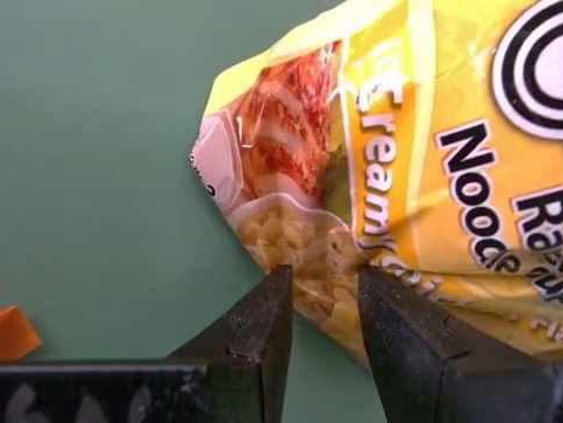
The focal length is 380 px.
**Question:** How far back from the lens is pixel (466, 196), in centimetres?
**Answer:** Approximately 7.5 cm.

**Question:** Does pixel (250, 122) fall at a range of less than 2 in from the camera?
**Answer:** No.

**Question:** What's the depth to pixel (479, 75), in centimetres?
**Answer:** Approximately 6.8 cm.

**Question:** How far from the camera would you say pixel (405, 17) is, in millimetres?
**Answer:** Approximately 73 mm.

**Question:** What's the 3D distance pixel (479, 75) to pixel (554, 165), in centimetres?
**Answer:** Approximately 2.1 cm.

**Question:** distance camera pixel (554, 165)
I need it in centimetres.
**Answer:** Approximately 6.6 cm.

